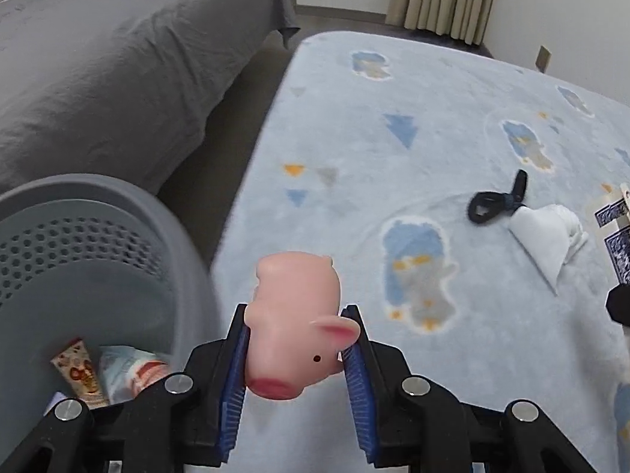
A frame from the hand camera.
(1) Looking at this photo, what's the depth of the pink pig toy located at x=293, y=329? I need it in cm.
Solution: about 9.8 cm
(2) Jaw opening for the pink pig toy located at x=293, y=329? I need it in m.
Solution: about 0.031 m
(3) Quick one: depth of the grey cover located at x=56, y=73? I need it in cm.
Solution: about 38.7 cm
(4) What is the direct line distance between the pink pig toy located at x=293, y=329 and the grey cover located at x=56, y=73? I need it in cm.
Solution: about 48.9 cm
